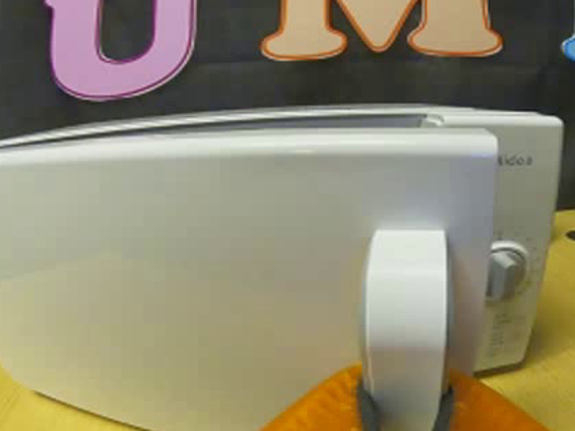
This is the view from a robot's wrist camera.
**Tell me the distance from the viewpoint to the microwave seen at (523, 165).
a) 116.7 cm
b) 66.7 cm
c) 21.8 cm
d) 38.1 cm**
c) 21.8 cm

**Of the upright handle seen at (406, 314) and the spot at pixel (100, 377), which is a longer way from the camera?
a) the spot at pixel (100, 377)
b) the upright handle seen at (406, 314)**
a) the spot at pixel (100, 377)

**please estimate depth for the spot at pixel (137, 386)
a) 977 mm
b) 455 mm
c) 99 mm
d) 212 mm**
d) 212 mm

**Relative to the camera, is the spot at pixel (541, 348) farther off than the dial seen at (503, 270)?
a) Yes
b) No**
a) Yes

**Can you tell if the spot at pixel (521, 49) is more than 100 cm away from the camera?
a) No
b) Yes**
a) No

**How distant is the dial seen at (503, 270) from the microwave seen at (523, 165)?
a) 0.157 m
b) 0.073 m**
b) 0.073 m

